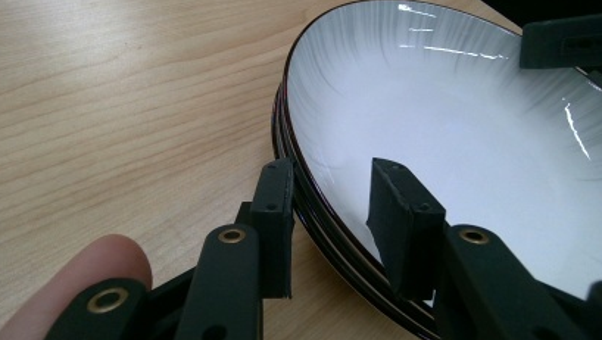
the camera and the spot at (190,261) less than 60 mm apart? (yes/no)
No

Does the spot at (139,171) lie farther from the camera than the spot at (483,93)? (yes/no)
No

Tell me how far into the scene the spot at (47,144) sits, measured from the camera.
Approximately 135 mm

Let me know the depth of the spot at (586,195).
Approximately 170 mm

